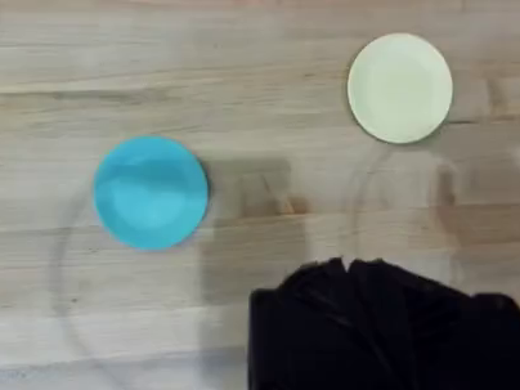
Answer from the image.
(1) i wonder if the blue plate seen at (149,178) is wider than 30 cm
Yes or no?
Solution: no
